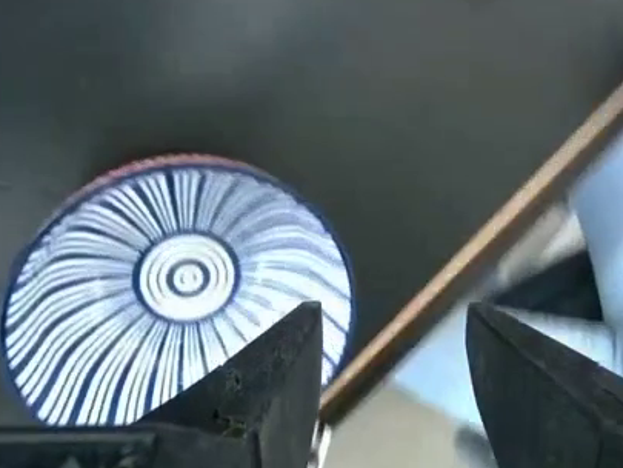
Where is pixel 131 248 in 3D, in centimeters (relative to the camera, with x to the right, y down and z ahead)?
(-7.6, 0.6, 21.7)

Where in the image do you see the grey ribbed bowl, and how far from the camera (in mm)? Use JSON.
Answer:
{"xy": [177, 285], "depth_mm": 228}

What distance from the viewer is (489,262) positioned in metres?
0.285

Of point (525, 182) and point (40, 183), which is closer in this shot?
point (40, 183)

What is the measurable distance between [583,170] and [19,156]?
28.6 centimetres

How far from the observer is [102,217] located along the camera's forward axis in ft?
0.687

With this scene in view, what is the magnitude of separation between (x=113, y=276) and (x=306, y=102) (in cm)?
11.2

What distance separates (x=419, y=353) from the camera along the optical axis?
0.962 feet

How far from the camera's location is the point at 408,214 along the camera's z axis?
0.847ft

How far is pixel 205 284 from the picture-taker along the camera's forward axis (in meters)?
0.230

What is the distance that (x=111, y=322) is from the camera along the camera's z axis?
22.0 cm

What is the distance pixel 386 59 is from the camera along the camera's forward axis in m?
0.225

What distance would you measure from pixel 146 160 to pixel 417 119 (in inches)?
4.94

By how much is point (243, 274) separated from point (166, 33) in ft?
0.347

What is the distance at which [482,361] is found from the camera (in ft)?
0.300

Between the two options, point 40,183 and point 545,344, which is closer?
point 545,344

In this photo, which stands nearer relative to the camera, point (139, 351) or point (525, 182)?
point (139, 351)

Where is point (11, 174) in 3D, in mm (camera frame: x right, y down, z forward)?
(-115, -23, 201)
